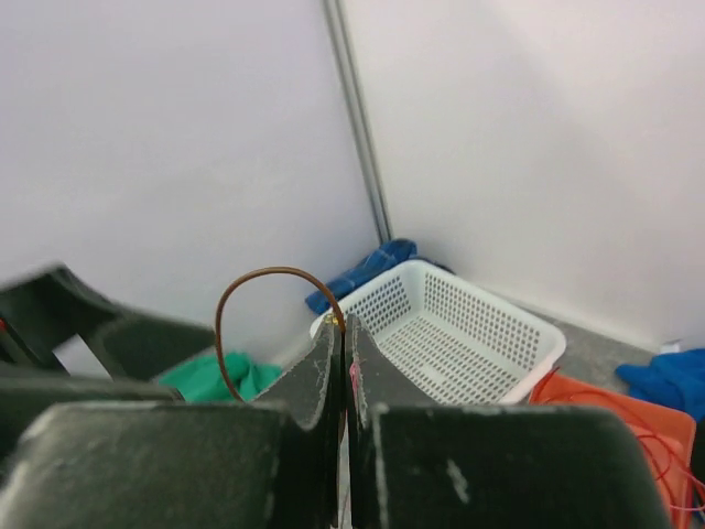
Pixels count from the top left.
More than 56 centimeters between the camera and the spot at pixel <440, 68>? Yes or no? yes
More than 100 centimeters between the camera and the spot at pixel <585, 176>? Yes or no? no
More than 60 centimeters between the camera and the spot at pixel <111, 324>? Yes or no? no
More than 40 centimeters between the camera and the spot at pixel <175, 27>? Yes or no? yes
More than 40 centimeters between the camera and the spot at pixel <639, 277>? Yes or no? yes
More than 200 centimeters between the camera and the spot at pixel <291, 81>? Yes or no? no
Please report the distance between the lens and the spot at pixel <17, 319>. ~24 centimeters
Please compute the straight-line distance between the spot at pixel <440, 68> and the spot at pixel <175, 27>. ~41 centimeters
